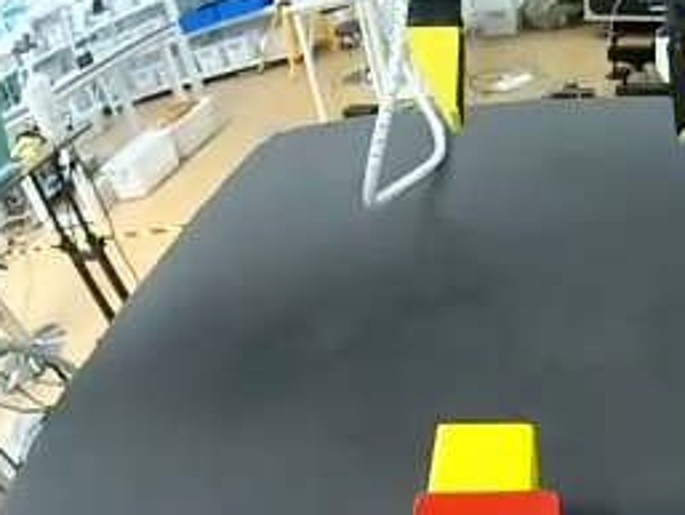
Which one is deeper in the image, the spot at [603, 49] or the spot at [553, 404]? Format: JSON -> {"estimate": "spot at [603, 49]"}
Which one is deeper in the image, the spot at [278, 497] or the spot at [225, 249]? Format: JSON -> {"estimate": "spot at [225, 249]"}
Which one is deeper in the image, the spot at [321, 105] or the spot at [334, 310]? Format: JSON -> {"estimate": "spot at [321, 105]"}
camera to the spot at [617, 57] distance pls
Report lengths in inches. Format: JSON -> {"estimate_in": 103.6}
